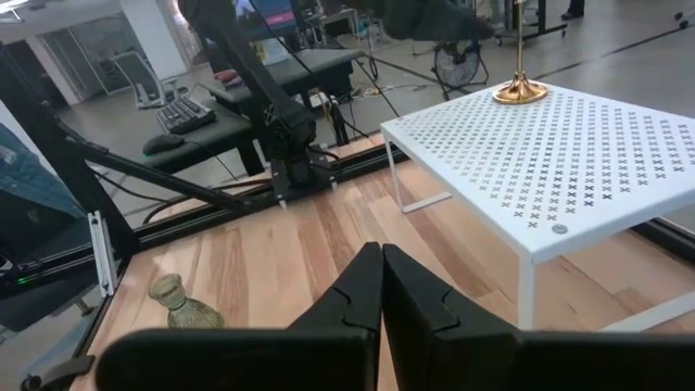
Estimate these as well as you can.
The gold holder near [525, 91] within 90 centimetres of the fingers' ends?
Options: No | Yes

Yes

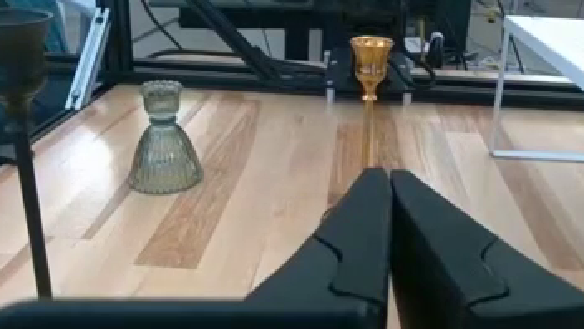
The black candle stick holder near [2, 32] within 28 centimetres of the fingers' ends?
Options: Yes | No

Yes

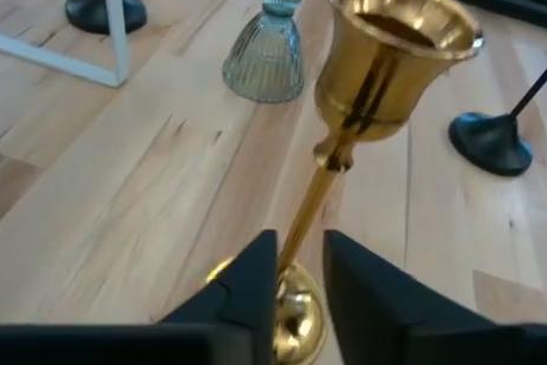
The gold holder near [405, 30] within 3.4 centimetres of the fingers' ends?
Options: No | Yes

No

